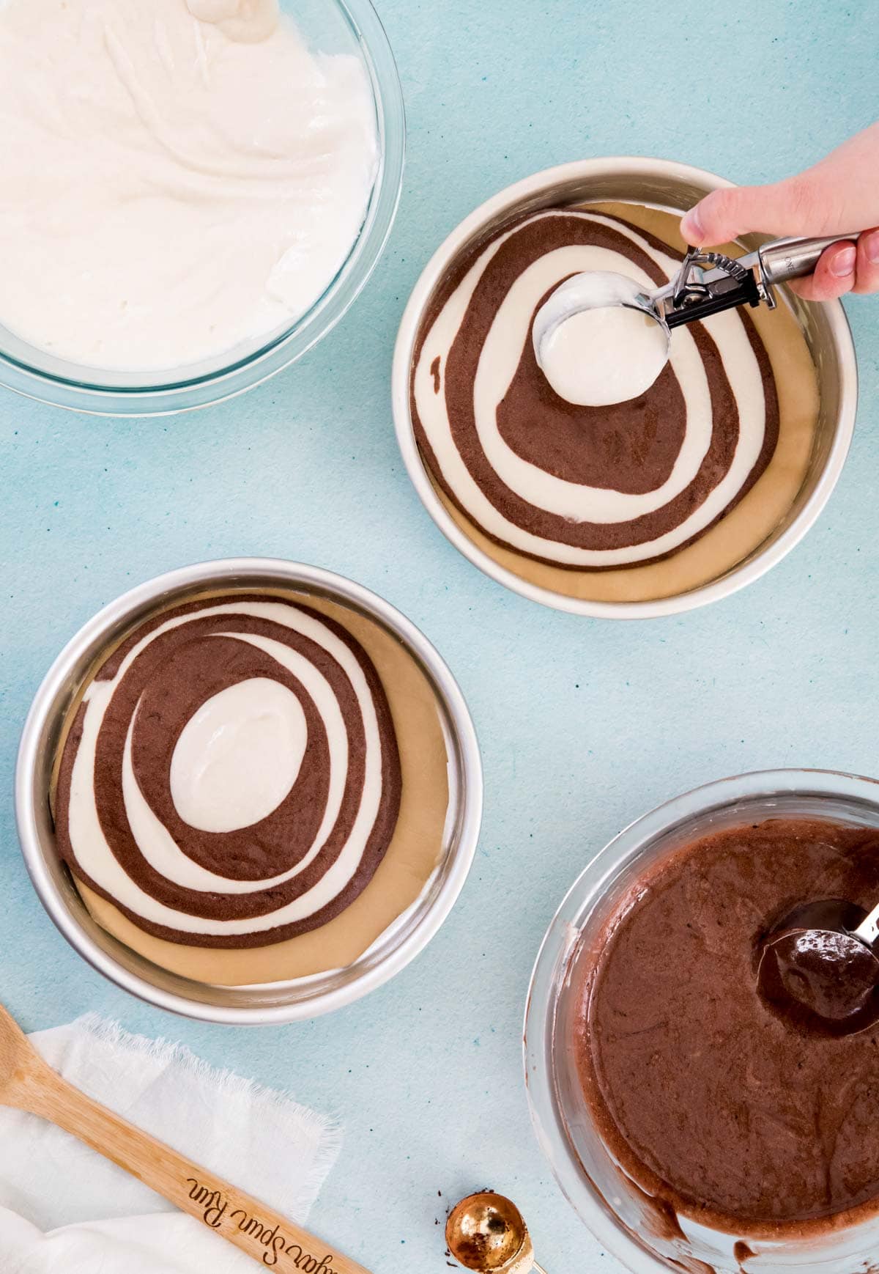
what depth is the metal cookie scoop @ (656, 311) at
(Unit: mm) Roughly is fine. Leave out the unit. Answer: 654
